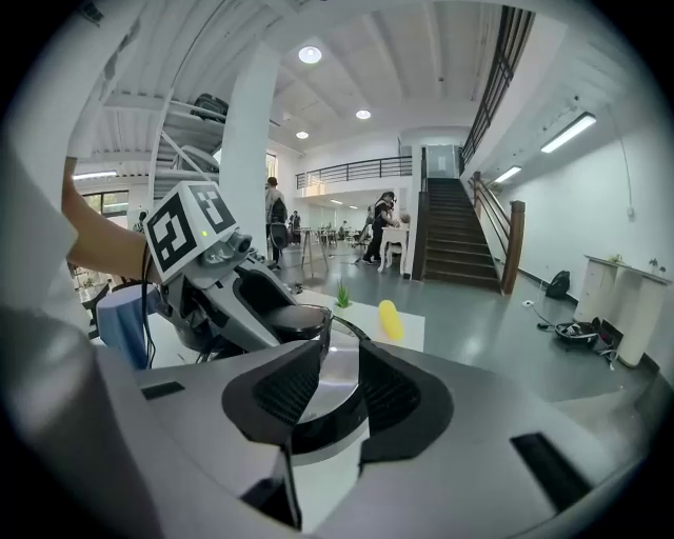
<question>What distance separates the spot at pixel (390,292) from the camera?
1) 3.53 m 2) 1.93 m</question>
<answer>2</answer>
<question>Quick one: depth of the spot at pixel (225,286)?
1) 0.24 m 2) 0.43 m 3) 0.14 m 4) 0.08 m</question>
<answer>3</answer>
<question>Taking depth into account, what's the distance between the spot at pixel (390,292) and the spot at pixel (417,130)?
1) 7.08 m 2) 10.72 m 3) 4.68 m 4) 16.22 m</question>
<answer>1</answer>
<question>Which is closest to the camera between the spot at pixel (289,271) and the spot at pixel (394,231)?
1) the spot at pixel (394,231) 2) the spot at pixel (289,271)</question>
<answer>1</answer>
<question>Answer this for the image: the spot at pixel (306,202) closer to the camera than the spot at pixel (417,130)?
1) No 2) Yes</question>
<answer>1</answer>
<question>Distance, the spot at pixel (225,286) to the spot at pixel (275,320)?
1) 0.10 m 2) 0.06 m</question>
<answer>2</answer>
